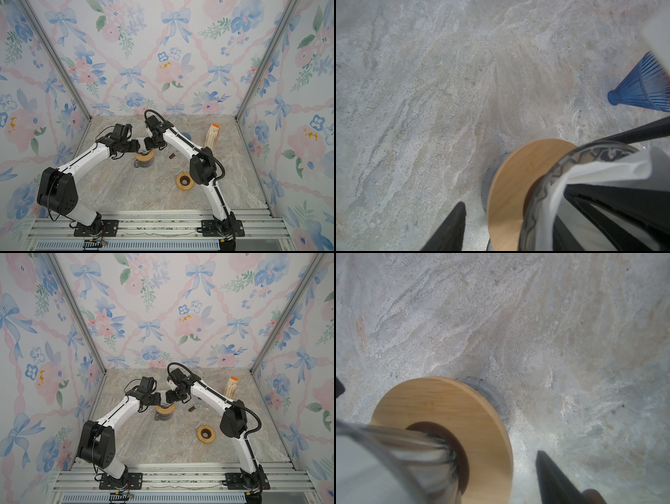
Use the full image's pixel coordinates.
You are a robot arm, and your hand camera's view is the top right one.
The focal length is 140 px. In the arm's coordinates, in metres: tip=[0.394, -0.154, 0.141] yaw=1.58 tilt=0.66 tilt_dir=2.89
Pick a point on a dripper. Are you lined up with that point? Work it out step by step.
Dripper: pixel (511, 185)
Where the gripper would land, going straight down: (495, 199)
Gap right in the image ≈ 0.014 m
Gap up in the image ≈ 0.011 m
Image right, in the arm's axes = (cos(yaw), sin(yaw)) = (cos(1.58), sin(1.58)) = (-0.009, 1.000)
Image up, in the arm's axes = (-sin(yaw), cos(yaw)) = (-1.000, -0.009)
Move = gap right · image right + gap up · image up = 0.014 · (-0.009, 1.000) + 0.011 · (-1.000, -0.009) = (-0.011, 0.014) m
Target = tip + move = (0.394, -0.154) + (-0.011, 0.014) = (0.383, -0.140) m
Distance to move = √((-0.011)² + 0.014²) = 0.018 m
Lined up (within 0.02 m)? 0.018 < 0.02, so yes
